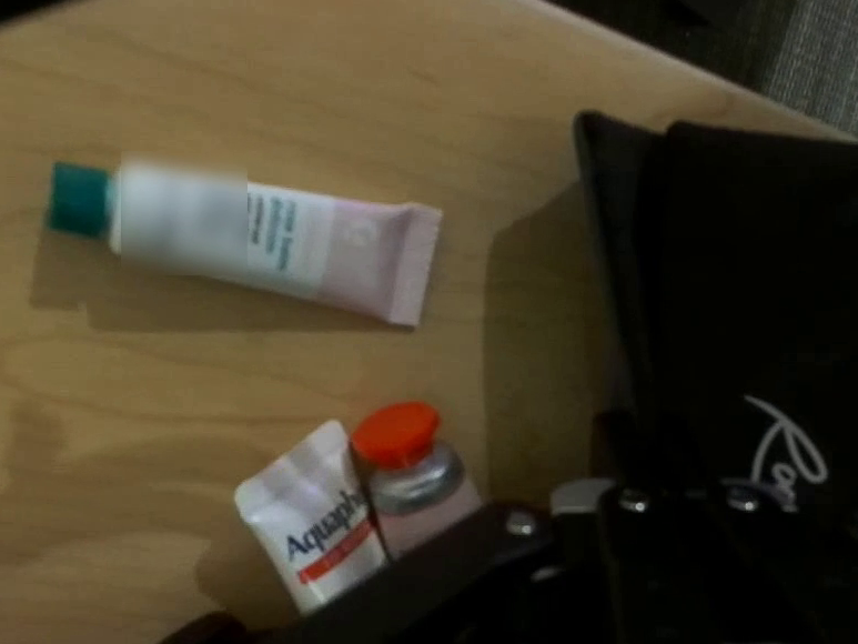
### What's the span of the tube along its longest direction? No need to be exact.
7 cm

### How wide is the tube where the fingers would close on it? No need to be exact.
2 cm

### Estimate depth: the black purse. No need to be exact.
16 cm

